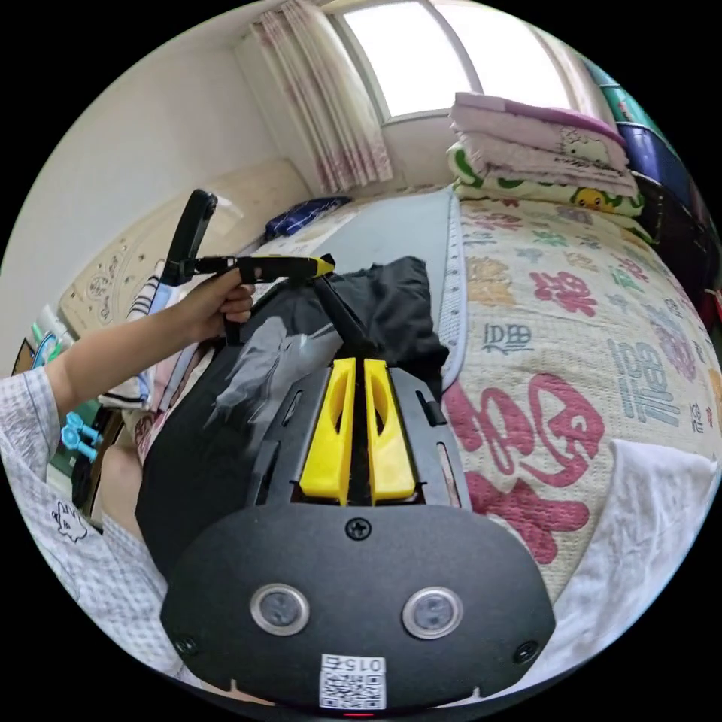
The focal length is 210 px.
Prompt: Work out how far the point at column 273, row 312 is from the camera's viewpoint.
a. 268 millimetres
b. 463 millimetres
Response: b

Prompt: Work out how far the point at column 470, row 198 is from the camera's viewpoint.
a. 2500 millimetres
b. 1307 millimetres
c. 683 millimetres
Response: c

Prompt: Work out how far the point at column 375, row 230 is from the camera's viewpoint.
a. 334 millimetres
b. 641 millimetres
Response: b

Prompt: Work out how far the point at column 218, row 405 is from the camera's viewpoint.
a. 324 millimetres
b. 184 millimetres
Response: a

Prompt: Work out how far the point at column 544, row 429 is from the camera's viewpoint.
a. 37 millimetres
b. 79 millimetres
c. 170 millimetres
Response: c

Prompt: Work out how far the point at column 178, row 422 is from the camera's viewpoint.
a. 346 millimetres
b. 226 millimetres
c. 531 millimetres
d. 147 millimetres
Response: a

